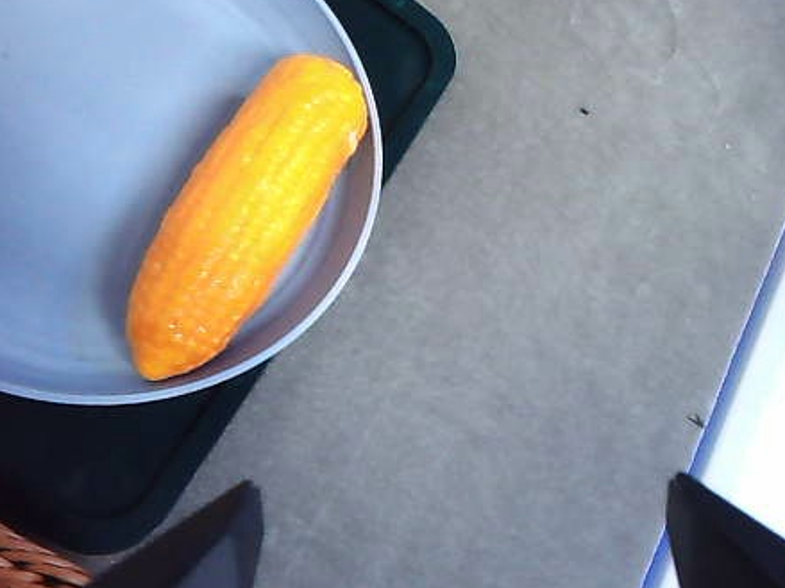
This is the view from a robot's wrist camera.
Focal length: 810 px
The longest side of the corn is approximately 13.8 cm.
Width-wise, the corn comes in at 4.6 cm.
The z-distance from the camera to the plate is 31.4 cm.
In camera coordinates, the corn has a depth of 29.3 cm.
